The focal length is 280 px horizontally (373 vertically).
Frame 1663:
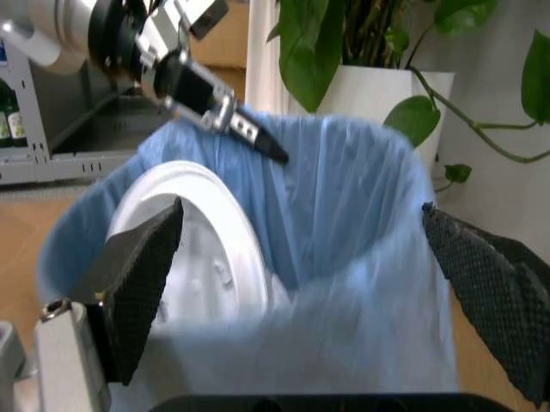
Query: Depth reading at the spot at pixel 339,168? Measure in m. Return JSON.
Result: {"result_m": 0.272}
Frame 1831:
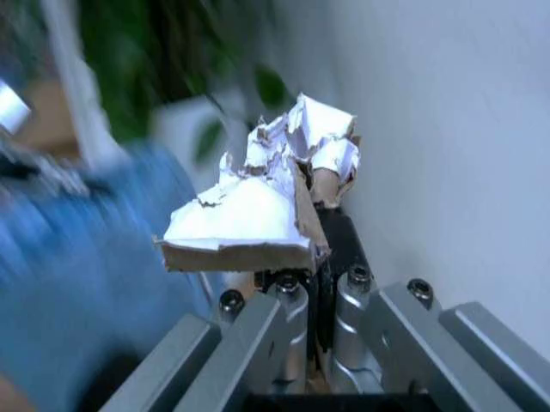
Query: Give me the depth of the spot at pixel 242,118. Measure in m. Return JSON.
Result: {"result_m": 0.705}
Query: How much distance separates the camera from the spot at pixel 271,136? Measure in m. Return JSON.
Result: {"result_m": 0.142}
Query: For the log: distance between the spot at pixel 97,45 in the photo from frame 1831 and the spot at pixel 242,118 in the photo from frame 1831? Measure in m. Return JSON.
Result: {"result_m": 0.329}
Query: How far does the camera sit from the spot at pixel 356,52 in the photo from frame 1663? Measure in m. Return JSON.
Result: {"result_m": 0.589}
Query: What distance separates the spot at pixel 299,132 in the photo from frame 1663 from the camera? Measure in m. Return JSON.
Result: {"result_m": 0.283}
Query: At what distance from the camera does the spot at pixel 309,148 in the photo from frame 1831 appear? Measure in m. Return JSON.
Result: {"result_m": 0.141}
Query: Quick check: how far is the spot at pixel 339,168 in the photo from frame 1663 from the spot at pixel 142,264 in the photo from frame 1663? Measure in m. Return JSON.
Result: {"result_m": 0.219}
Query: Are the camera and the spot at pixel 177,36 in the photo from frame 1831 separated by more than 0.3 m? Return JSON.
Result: {"result": true}
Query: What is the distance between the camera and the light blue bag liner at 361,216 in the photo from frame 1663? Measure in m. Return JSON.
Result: {"result_m": 0.259}
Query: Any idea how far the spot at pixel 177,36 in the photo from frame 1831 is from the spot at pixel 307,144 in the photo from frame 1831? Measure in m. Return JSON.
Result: {"result_m": 0.719}
